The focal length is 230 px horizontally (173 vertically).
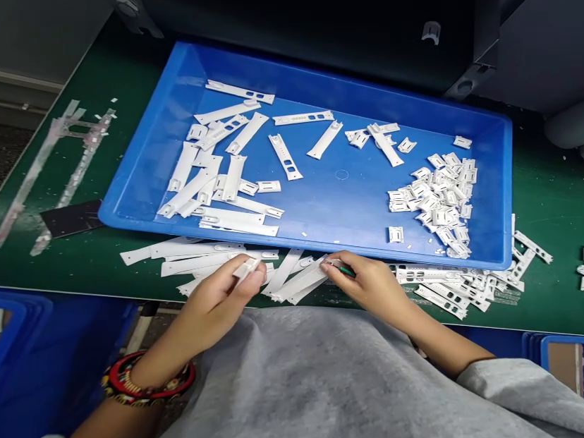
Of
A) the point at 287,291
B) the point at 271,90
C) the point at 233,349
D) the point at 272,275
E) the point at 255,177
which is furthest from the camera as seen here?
the point at 271,90

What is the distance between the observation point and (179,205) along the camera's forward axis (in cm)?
37.9

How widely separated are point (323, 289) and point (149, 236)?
27.7cm

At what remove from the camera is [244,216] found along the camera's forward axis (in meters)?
0.379

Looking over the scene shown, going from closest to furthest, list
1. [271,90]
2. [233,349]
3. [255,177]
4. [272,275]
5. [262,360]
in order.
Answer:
[262,360], [233,349], [272,275], [255,177], [271,90]

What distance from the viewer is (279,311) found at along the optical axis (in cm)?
32.8

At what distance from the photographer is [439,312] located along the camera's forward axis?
0.351 m

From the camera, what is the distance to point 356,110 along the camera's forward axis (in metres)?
0.433

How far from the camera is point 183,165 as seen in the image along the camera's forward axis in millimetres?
402

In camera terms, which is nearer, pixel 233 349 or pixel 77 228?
pixel 233 349

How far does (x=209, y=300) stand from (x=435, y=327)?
0.239 metres

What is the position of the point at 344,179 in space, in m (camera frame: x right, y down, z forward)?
(0.095, -0.092, 0.401)

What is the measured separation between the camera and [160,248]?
0.369 m

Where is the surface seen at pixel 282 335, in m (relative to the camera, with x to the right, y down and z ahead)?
(-0.010, 0.186, 0.276)

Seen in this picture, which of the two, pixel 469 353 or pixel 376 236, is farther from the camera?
pixel 376 236

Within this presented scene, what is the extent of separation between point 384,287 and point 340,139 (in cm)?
34.7

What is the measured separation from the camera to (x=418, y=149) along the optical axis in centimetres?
41.8

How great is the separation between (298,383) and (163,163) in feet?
1.343

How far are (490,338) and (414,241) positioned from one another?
360mm

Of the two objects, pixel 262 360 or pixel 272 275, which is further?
pixel 272 275

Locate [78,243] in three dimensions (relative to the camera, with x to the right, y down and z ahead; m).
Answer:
(-0.295, 0.047, 0.387)

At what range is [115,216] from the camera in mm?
310

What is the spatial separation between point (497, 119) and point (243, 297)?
54.6cm
